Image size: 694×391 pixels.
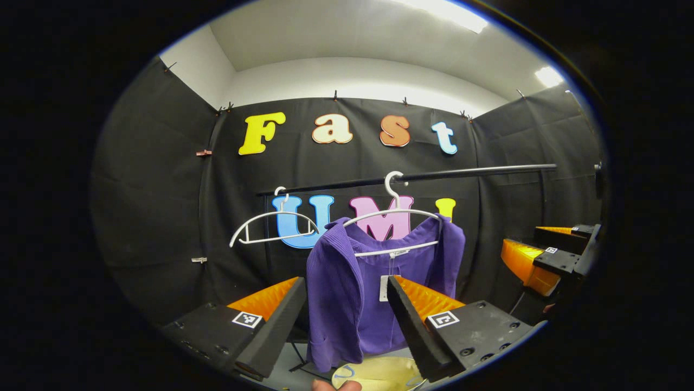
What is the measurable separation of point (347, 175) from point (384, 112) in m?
0.584

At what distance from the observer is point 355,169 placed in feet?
3.120

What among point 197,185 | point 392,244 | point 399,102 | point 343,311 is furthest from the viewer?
point 399,102

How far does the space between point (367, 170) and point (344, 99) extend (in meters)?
0.632

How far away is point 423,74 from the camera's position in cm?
127.6

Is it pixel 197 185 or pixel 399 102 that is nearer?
pixel 197 185

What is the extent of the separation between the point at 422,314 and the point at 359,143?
100.8cm

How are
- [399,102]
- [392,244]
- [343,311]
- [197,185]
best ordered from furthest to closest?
[399,102]
[197,185]
[392,244]
[343,311]

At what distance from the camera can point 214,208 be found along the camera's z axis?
0.836 metres

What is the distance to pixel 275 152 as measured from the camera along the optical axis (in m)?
0.932

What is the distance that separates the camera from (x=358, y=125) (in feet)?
3.280

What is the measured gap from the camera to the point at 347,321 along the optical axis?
279mm

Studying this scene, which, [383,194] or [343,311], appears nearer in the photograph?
[343,311]

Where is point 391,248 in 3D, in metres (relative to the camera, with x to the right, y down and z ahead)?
(0.108, 0.139, 0.386)

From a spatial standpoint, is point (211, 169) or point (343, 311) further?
point (211, 169)

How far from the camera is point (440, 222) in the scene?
1.282 ft

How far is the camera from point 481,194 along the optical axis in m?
0.922

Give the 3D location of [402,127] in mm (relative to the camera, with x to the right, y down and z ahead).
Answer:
(370, -523, 1013)

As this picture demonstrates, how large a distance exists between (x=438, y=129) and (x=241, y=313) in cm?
133.4

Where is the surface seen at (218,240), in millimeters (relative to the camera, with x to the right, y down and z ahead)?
(-777, 294, 813)

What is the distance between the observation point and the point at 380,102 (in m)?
1.052

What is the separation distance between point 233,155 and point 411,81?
1.746m

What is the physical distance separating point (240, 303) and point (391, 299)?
123mm
